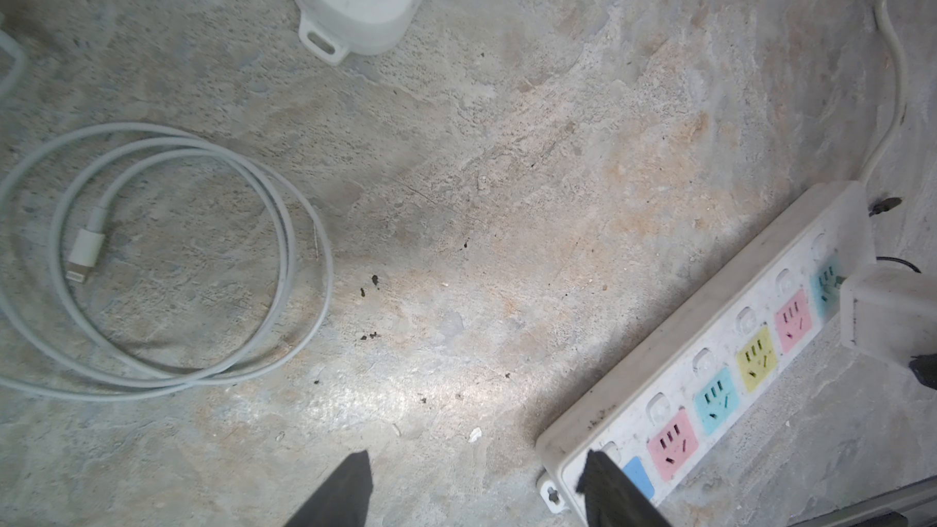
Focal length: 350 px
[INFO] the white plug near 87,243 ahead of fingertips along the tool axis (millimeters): 55
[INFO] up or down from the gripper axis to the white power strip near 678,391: down
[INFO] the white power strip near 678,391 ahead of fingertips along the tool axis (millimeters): 97
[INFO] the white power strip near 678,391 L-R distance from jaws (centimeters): right by 12.3
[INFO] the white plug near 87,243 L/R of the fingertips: left
